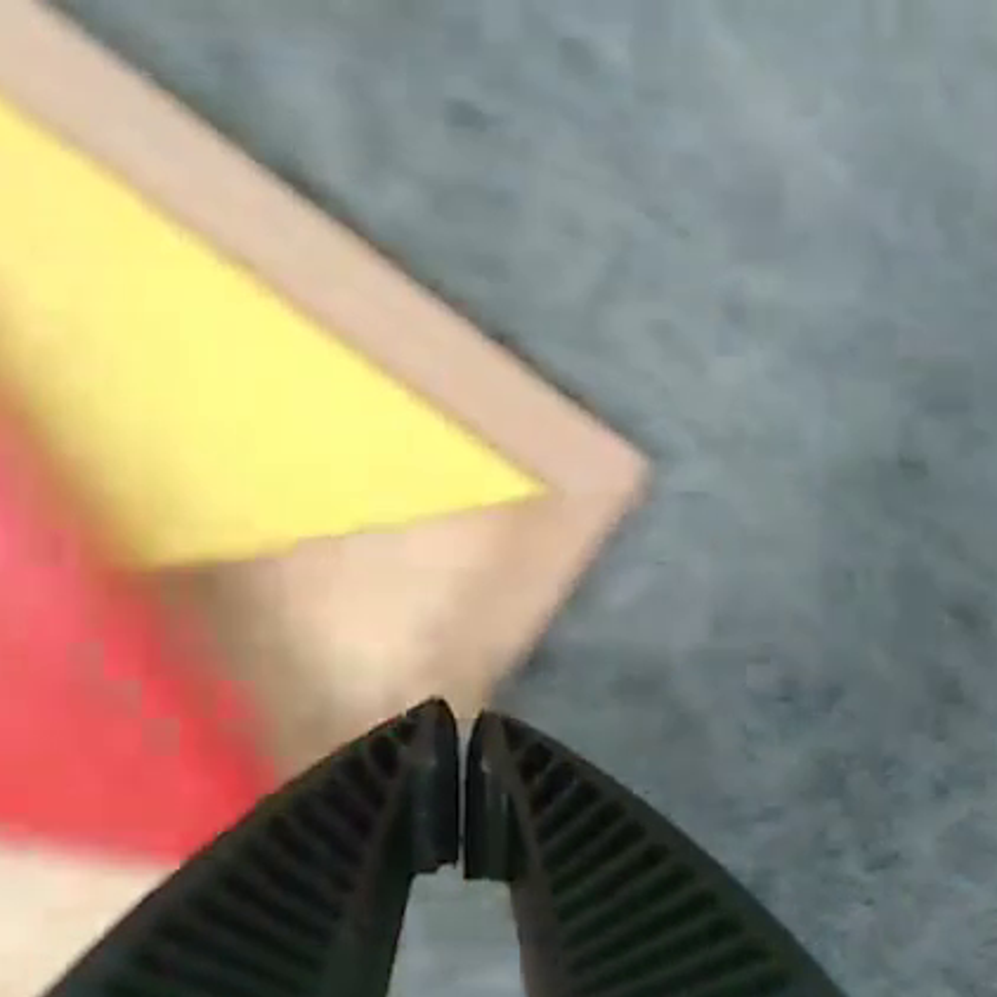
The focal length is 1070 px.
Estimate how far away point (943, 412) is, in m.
0.17
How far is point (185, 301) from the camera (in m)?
0.14
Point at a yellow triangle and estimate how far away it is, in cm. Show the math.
Pixel: (218, 426)
Edge pixels: (47, 443), (195, 239)
Apparent size = sqrt((195 - 47)^2 + (443 - 239)^2) = 252 px
Physical size ≈ 3.2 cm
Depth = focal length * physical size / apparent size = 1070 * 3.2 / 252 = 13.6 cm
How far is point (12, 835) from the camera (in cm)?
14.0
